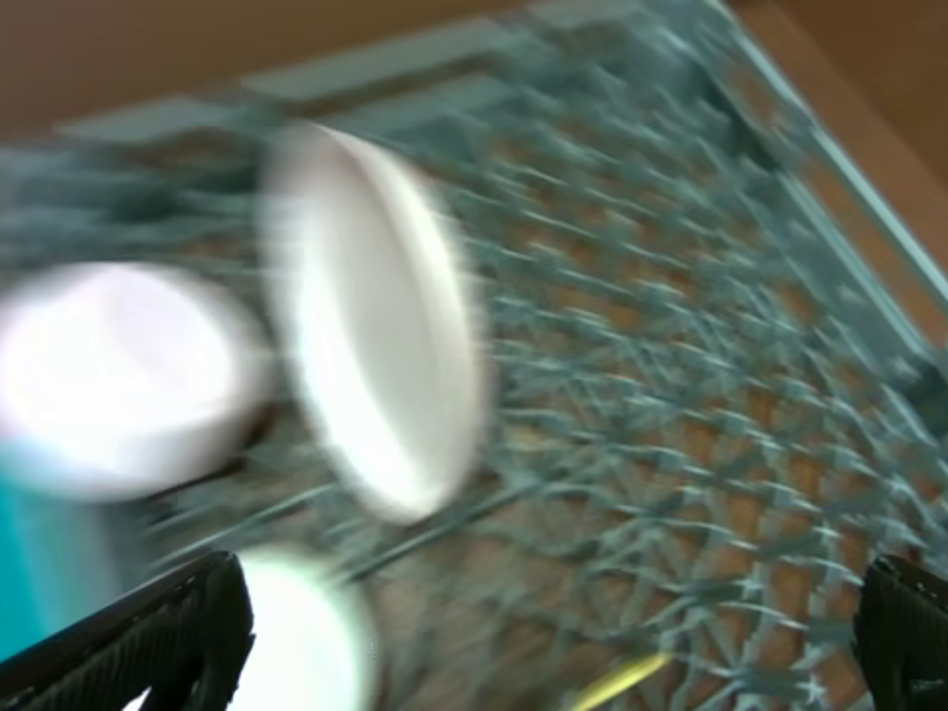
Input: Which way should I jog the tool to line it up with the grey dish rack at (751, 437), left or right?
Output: Right
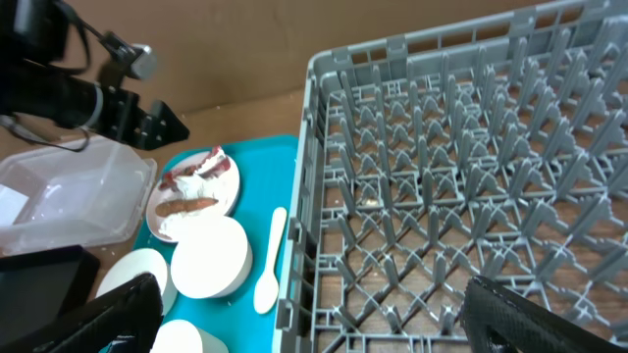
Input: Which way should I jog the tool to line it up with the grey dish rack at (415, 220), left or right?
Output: Right
